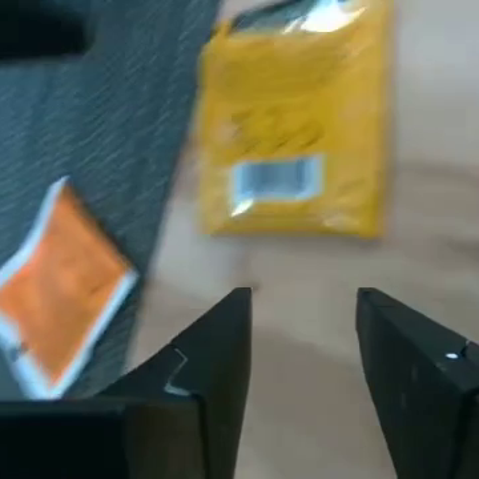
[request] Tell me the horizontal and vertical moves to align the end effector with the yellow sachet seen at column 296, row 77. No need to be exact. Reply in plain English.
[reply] Move the gripper 3 millimetres left and 55 millimetres up.
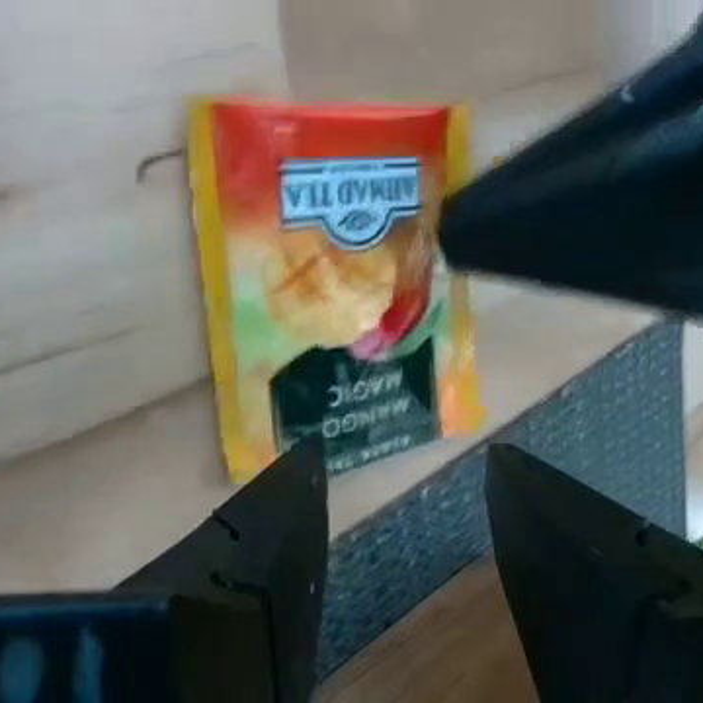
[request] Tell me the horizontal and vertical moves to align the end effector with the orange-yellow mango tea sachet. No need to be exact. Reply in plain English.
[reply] Move the gripper 14 millimetres left and 21 millimetres up.
